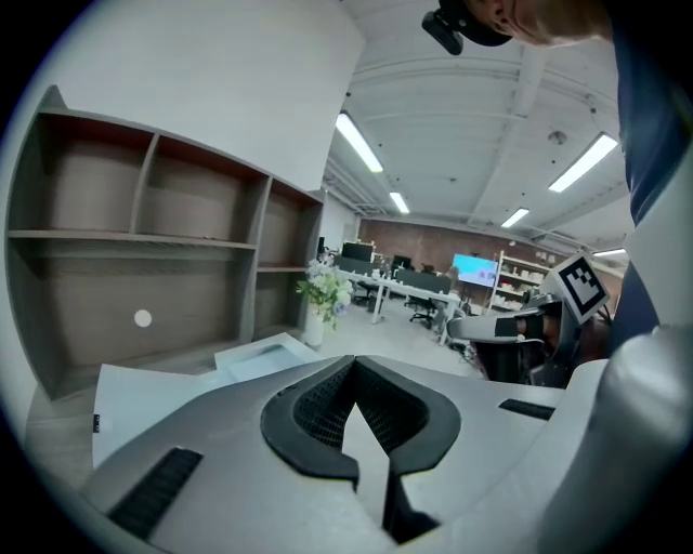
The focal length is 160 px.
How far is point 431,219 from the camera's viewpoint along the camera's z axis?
4714 mm

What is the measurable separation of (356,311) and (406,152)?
10.178 ft

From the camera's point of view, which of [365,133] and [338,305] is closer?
[338,305]

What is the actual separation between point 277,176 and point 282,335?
513mm

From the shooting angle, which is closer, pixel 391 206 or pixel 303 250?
pixel 303 250

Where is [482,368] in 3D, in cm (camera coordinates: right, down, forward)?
(15.5, 11.0, 14.8)

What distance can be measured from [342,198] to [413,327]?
3913mm

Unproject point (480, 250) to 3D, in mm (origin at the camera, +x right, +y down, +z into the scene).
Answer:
(3927, -776, 4228)

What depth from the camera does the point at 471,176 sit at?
91.24 inches

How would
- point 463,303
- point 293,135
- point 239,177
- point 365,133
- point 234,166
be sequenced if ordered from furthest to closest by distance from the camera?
point 463,303
point 365,133
point 293,135
point 239,177
point 234,166

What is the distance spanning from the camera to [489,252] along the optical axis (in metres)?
4.100

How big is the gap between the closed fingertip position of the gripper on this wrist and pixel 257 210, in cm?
49.2

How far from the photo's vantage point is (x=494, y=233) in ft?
13.122

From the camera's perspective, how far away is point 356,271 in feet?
9.525

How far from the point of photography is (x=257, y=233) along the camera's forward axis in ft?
1.398

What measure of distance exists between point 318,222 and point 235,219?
0.312m

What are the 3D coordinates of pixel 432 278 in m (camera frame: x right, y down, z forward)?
(1.213, 0.042, 2.309)

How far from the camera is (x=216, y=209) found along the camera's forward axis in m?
0.398

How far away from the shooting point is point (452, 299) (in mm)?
2133

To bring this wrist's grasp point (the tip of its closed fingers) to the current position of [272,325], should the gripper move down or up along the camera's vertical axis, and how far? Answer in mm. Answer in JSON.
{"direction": "down", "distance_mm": 170}

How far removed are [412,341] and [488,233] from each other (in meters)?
4.370

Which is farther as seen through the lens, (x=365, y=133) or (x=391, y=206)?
(x=391, y=206)

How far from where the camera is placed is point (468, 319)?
0.156 meters

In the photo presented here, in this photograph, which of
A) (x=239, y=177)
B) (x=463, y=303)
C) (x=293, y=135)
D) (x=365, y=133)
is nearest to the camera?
(x=239, y=177)

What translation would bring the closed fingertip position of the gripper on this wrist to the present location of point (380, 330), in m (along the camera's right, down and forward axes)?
(0.472, 0.856, 2.501)

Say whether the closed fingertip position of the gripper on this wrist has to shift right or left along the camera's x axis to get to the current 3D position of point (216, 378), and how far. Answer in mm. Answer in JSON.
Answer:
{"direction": "left", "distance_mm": 354}

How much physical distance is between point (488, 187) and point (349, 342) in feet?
11.367
